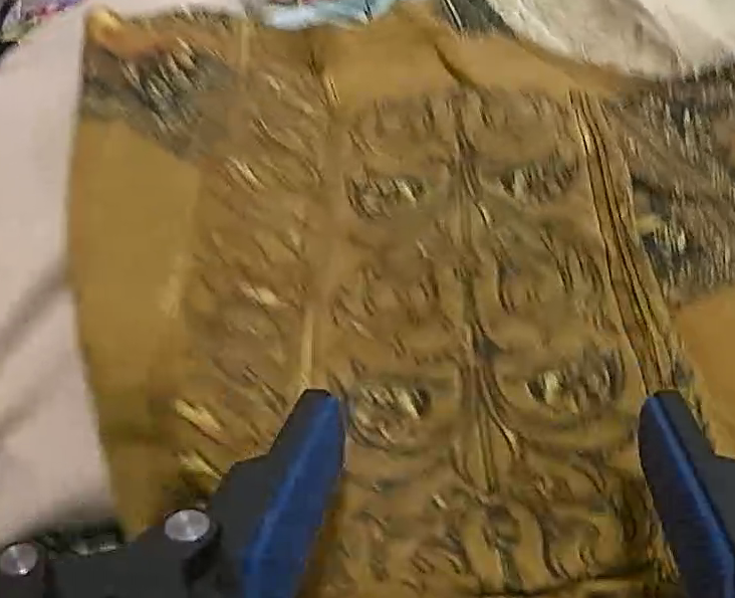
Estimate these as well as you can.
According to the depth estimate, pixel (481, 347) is 6 in from the camera.
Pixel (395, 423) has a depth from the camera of 6 in.
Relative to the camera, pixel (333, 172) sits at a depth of 8 in.
